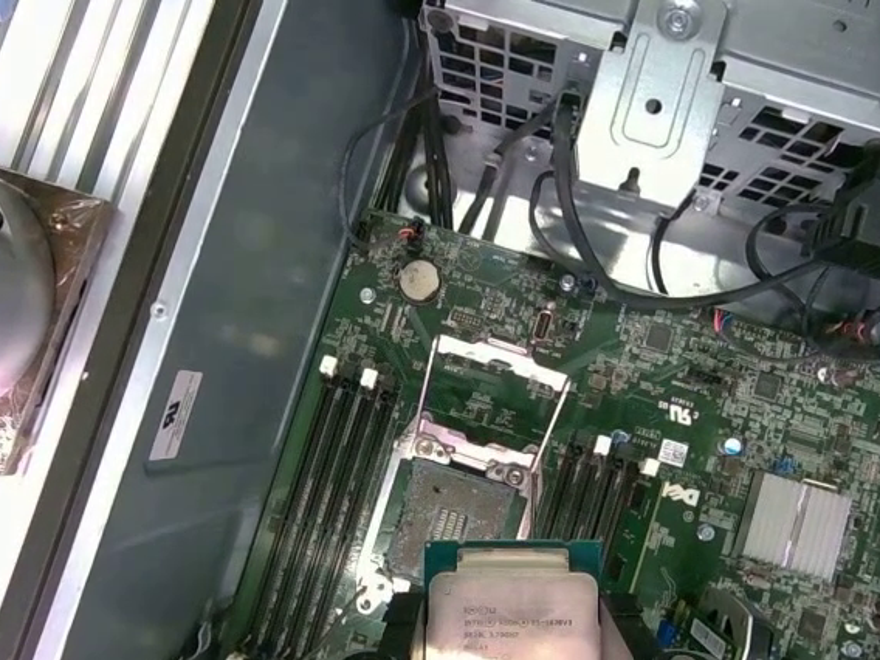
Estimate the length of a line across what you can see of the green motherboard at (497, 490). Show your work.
True size ≈ 30.0 cm
Edges: (291, 424), (875, 612)
Size in pixels = √((875 - 291)² + (612 - 424)²) = 614 px
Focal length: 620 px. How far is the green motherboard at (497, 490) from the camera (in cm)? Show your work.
Depth = focal length × true size / size in pixels = 620 × 30.0 / 614 = 30.3 cm
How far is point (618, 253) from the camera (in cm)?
32.4
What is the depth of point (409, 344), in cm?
30.9
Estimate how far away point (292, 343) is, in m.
0.280
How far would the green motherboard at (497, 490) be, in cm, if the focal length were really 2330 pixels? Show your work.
Depth = focal length × true size / size in pixels = 2330 × 30.0 / 614 = 113.8 cm
